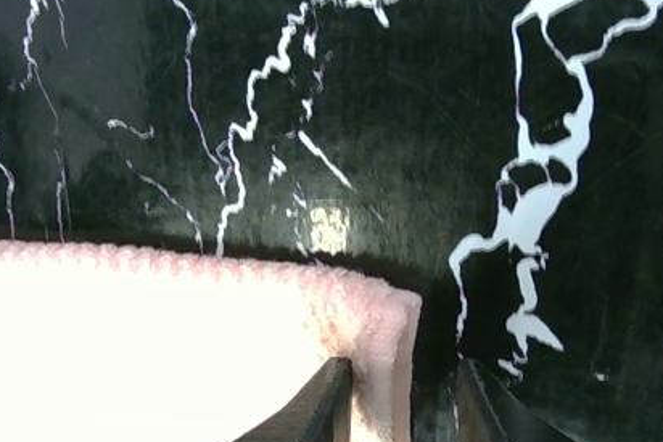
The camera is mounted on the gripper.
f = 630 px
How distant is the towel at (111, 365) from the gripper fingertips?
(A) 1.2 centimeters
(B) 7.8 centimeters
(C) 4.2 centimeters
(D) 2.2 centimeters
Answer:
B
